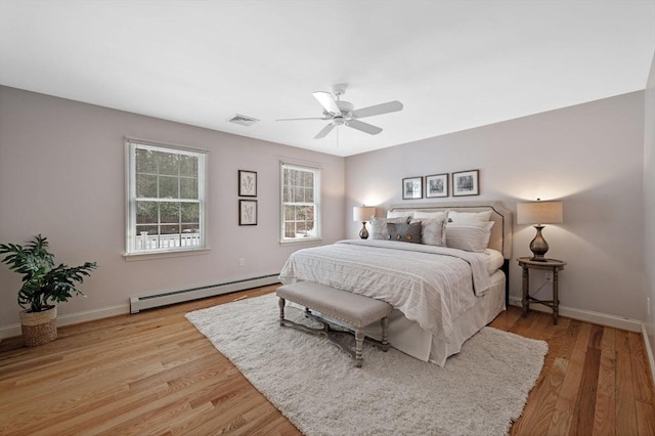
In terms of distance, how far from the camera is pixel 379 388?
1.96 meters

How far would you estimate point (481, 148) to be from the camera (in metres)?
4.03

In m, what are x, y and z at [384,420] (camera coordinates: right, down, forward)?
(0.34, 1.21, 1.66)

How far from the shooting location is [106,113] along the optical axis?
131 inches

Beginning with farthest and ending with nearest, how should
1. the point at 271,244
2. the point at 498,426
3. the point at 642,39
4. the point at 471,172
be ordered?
the point at 271,244
the point at 471,172
the point at 642,39
the point at 498,426

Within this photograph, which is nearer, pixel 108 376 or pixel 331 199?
pixel 108 376

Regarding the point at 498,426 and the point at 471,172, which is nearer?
the point at 498,426

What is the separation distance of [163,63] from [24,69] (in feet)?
4.15

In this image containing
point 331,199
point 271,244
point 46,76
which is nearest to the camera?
point 46,76

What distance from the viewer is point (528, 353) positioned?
241 centimetres

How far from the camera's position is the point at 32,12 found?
1.76 metres

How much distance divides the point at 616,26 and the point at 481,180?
2.32m

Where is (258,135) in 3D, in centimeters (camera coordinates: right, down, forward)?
(-111, -132, 446)

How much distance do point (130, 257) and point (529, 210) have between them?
15.8 ft

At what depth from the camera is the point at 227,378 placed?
2123mm

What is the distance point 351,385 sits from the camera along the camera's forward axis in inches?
78.7

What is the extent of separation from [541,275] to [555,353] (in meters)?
1.32

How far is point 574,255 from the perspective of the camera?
3.26 m

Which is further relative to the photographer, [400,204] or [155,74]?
[400,204]

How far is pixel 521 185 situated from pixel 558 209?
682mm

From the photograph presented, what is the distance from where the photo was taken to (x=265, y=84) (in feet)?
8.90

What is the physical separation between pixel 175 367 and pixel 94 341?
1.13 metres

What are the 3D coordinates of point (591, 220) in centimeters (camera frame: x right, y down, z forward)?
(298, 3, 315)
